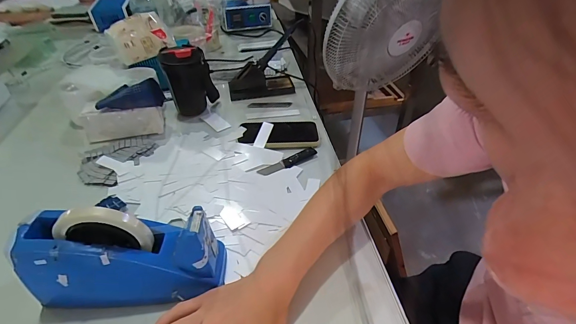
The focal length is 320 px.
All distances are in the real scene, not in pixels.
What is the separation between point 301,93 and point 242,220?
441mm

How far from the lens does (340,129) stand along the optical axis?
1500mm

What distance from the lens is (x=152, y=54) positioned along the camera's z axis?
0.74 metres

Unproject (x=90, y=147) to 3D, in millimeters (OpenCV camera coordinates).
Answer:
(-392, -28, 625)

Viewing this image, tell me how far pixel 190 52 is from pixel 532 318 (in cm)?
63.9

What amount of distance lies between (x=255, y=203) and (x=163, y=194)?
0.506 feet

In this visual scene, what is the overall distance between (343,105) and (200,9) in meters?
0.80

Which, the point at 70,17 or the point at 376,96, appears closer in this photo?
the point at 70,17

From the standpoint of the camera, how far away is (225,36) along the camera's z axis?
1.11 m

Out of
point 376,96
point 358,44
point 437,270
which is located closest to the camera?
point 437,270

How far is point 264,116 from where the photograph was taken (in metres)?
0.72

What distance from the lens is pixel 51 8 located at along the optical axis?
124.3cm

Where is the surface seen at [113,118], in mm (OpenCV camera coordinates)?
(-339, -84, 612)

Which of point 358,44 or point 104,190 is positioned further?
point 358,44

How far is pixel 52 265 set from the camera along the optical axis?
33.3 centimetres

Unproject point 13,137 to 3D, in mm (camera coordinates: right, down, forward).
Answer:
(-582, -51, 669)

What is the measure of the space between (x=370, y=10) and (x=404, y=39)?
0.12 metres

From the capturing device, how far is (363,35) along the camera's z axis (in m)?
0.81

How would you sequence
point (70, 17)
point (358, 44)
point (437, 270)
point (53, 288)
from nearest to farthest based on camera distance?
point (53, 288)
point (437, 270)
point (358, 44)
point (70, 17)

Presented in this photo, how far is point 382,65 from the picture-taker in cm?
97.3

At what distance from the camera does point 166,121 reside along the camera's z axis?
699mm

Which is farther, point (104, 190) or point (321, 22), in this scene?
point (321, 22)

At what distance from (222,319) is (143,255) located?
0.376ft
